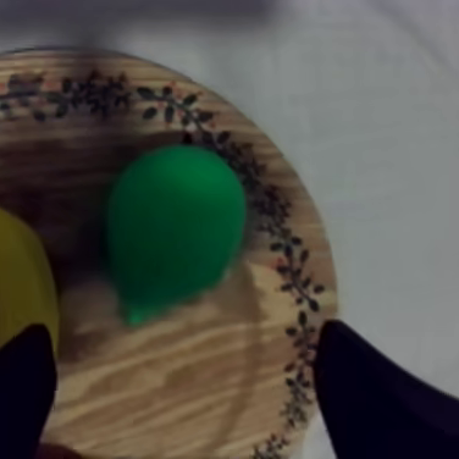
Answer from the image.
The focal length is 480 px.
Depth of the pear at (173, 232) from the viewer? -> 17.9 cm
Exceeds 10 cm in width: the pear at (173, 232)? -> nope
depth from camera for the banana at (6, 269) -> 19.0 cm
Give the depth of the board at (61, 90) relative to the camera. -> 20.1 cm
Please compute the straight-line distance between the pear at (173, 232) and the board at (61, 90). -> 8.6 cm
